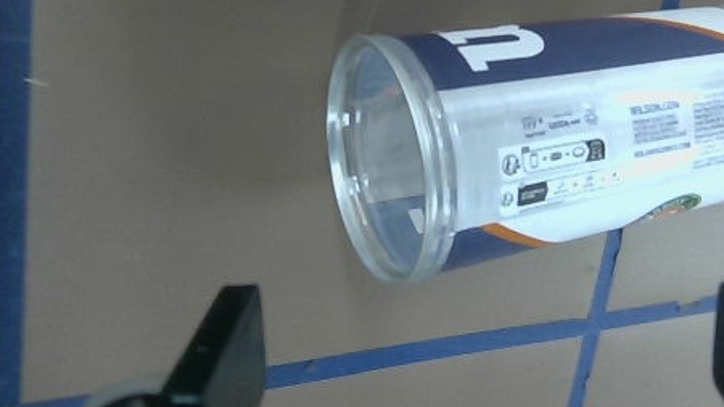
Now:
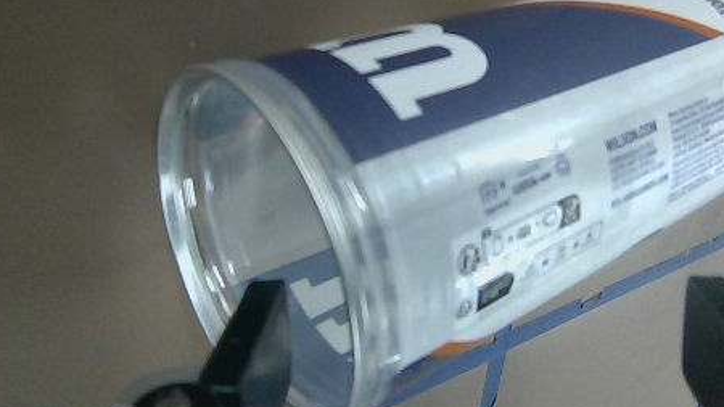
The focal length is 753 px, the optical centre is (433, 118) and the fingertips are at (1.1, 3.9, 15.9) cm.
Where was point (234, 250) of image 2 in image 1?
[369, 167]
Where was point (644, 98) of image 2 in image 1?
[670, 83]
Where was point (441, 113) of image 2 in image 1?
[502, 70]
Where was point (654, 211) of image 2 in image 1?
[678, 172]
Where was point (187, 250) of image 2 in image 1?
[338, 161]
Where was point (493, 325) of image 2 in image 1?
[534, 225]
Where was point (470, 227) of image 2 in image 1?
[513, 143]
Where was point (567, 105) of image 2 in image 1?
[599, 78]
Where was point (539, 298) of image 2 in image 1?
[577, 220]
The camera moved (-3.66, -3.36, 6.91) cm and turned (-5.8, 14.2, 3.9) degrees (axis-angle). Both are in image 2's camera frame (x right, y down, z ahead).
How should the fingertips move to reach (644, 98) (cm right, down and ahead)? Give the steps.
Match in image 1: (670, 83)
Lens distortion: small
With the camera's turn undone = (670, 83) rotated by (5.8, -14.2, -3.9) degrees = (472, 0)
Parallax in x = 472 - 644 = -172 px
Pixels from centre = 472 - 433 = 39 px
Depth = (focal length · move right - pixels from centre · move ahead) / parallax = (753 · (-3.66) - 39 · 6.91) / (-172) = (-2755.98 - 269.49) / (-172) = -3025.47 / (-172) = 17.6 cm
Right of the camera = (x - centre x) · depth / focal length = (644 - 433) · 17.6 / 753 = 4.9 cm
Down from the camera = (y - centre y) · depth / focal length = (98 - 118) · 17.6 / 753 = -0.5 cm
From the fingertips = (right, down, depth) - fingertips = (4.9, -0.5, 17.6) - (1.1, 3.9, 15.9) = (3.8, -4.4, 1.7) cm
If I closed now, would that point be between the fingertips? no
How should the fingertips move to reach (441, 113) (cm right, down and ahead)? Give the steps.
Match in image 1: (502, 70)
Lens distortion: small
With the camera's turn undone = (502, 70) rotated by (5.8, -14.2, -3.9) degrees = (308, -7)
Parallax in x = 308 - 441 = -133 px
Pixels from centre = 308 - 433 = -125 px
Depth = (focal length · move right - pixels from centre · move ahead) / parallax = (753 · (-3.66) - (-125) · 6.91) / (-133) = (-2755.98 - (-863.75)) / (-133) = -1892.23 / (-133) = 14.2 cm
Right of the camera = (x - centre x) · depth / focal length = (441 - 433) · 14.2 / 753 = 0.2 cm
Down from the camera = (y - centre y) · depth / focal length = (113 - 118) · 14.2 / 753 = -0.1 cm
From the fingertips = (right, down, depth) - fingertips = (0.2, -0.1, 14.2) - (1.1, 3.9, 15.9) = (-0.9, -4.0, -1.7) cm
If I closed now, would that point be between the fingertips? no
